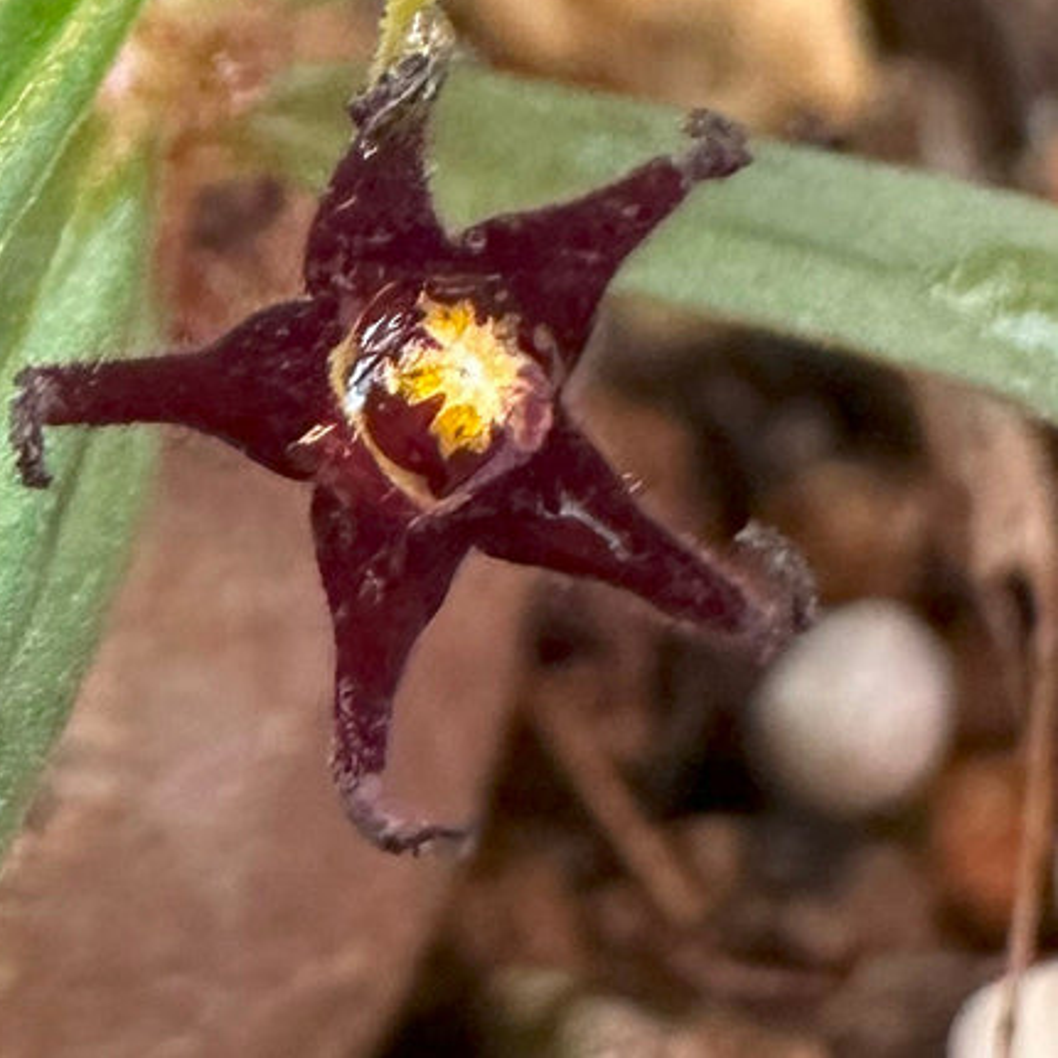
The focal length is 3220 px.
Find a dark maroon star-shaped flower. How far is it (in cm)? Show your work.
Position in the image: (434, 414)
Edge pixels: (308, 289), (773, 643)
Apparent size = sqrt((773 - 308)**2 + (643 - 289)**2) = 584 px
Real size ~ 1.0 cm
Distance from the camera = focal length * real size / apparent size = 3220 * 1.0 / 584 = 5.5 cm
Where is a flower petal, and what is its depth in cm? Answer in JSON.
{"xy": [377, 643], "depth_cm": 5.7}
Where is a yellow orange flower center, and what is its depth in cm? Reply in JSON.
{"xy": [458, 372], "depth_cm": 5.7}
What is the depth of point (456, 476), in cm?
5.7
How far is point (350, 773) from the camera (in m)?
0.06
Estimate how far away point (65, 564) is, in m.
0.07
